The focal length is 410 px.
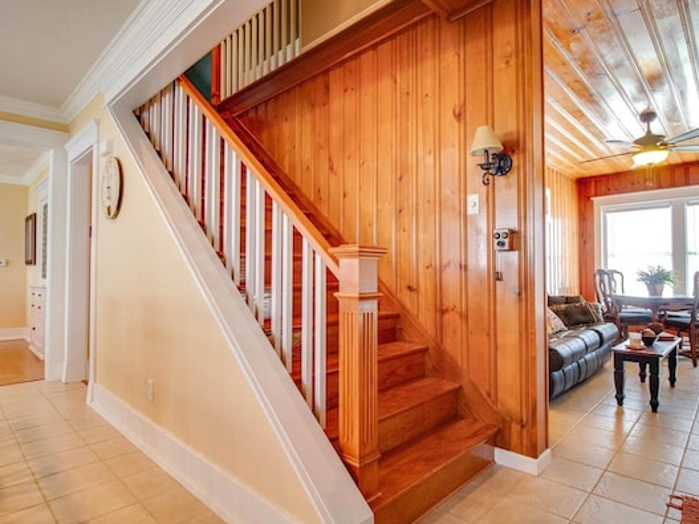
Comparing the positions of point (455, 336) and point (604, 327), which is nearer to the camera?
point (455, 336)

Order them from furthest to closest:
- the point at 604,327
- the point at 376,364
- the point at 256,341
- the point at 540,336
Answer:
the point at 604,327, the point at 540,336, the point at 256,341, the point at 376,364

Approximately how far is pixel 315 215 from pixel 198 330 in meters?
1.60

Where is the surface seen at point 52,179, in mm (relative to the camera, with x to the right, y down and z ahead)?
(-2951, -814, 4184)

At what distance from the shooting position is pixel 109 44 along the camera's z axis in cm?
289

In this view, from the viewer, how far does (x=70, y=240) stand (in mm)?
4047

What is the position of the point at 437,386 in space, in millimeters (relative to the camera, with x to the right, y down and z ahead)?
(511, 728, 2386)

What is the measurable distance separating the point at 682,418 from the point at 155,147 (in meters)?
4.28

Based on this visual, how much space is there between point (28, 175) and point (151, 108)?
496cm

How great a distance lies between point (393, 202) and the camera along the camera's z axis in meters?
2.87

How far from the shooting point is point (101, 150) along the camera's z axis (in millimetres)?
3234

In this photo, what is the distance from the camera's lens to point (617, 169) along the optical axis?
675 cm

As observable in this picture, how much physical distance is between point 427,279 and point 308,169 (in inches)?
60.2

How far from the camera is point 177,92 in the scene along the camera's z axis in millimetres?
2759

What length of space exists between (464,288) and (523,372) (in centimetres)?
56

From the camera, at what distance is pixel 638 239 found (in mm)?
6846

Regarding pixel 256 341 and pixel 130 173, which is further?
pixel 130 173

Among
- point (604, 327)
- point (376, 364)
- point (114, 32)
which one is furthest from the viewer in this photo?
point (604, 327)

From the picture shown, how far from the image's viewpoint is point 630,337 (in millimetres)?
3417

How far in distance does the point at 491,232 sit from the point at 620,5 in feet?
5.86

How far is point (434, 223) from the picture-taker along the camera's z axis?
262 centimetres

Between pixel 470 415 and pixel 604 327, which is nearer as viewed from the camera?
pixel 470 415

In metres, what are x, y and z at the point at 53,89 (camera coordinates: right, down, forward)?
(-2.55, -1.49, 3.65)
